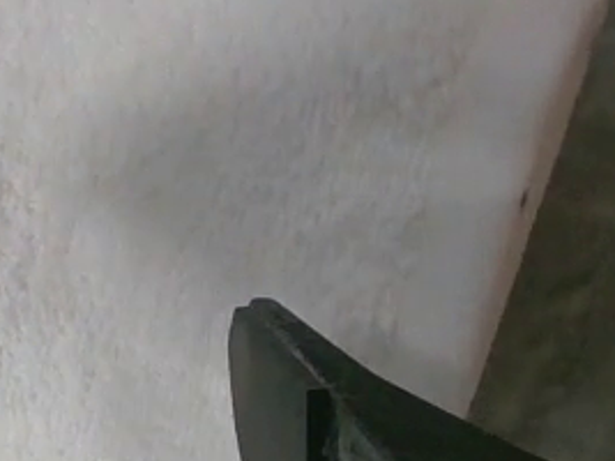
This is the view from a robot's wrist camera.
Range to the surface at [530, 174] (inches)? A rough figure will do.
~6in.
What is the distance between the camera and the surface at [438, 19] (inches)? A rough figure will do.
~6in.
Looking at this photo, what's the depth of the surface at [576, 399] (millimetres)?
~173mm.
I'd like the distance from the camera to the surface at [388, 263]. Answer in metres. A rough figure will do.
~0.17m.
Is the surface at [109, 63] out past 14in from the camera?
Nope.
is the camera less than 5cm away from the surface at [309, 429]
Nope.
